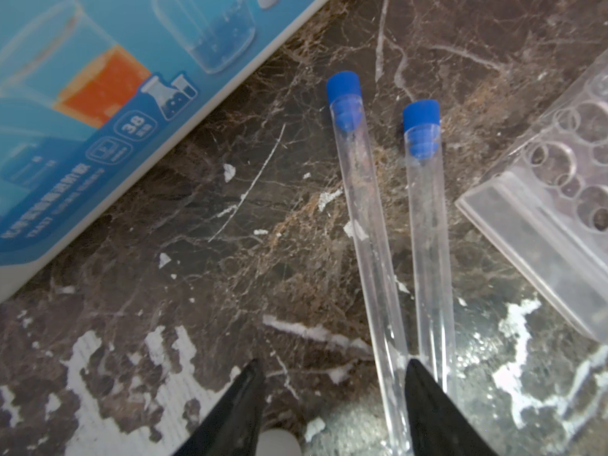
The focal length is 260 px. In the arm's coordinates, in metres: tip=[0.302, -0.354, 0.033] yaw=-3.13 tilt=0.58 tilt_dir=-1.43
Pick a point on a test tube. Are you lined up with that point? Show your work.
Test tube: at (343, 84)
Going straight down, the gripper lands at: (334, 352)
Gap right in the picture ≈ 0.005 m
Gap up in the picture ≈ 0.111 m
Picture right, in the arm's axes = (cos(yaw), sin(yaw)) = (cos(-3.13), sin(-3.13)) = (-1.000, -0.012)
Picture up, in the arm's axes = (-sin(yaw), cos(yaw)) = (0.012, -1.000)
Move = gap right * picture right + gap up * picture up = 0.005 * (-1.000, -0.012) + 0.111 * (0.012, -1.000) = (-0.004, -0.111) m
New position = tip + move = (0.302, -0.354) + (-0.004, -0.111) = (0.298, -0.465) m
Distance to move = sqrt((-0.004)^2 + (-0.111)^2) = 0.111 m
Lined up (within 0.02 m)? 0.111 >= 0.02, so no
